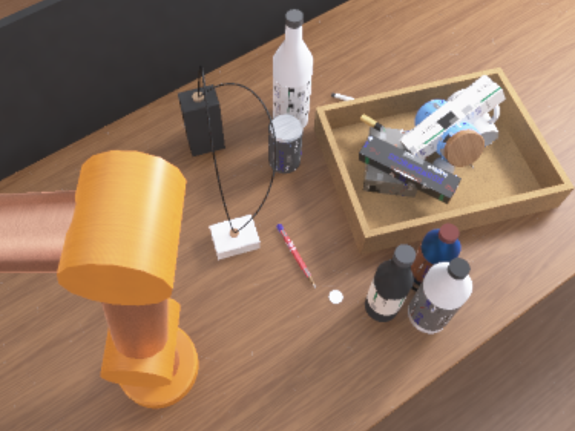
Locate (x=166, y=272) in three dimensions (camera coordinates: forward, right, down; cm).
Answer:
(52.6, -10.6, 5.0)

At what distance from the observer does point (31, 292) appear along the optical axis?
1.103 m

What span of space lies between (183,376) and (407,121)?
69.2 centimetres

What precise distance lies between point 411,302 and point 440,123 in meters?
0.342

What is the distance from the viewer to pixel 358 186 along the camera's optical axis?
3.996ft

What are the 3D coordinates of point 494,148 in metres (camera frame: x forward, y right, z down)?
(1.266, 0.424, -0.140)

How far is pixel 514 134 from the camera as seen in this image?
49.82 inches

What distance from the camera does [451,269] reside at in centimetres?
91.3

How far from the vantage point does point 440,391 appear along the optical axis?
184.4cm

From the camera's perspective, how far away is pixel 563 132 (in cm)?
129.1

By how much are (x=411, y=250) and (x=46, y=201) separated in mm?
543

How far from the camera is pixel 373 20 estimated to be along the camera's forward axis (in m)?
1.432

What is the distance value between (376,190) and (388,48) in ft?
1.282

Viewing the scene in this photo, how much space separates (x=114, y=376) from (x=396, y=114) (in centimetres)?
78.6

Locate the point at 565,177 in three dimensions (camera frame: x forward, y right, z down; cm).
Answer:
(115.3, 51.1, -7.3)

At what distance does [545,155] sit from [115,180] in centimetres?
92.0

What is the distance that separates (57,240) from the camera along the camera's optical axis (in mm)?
537

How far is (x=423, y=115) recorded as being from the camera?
1.211m
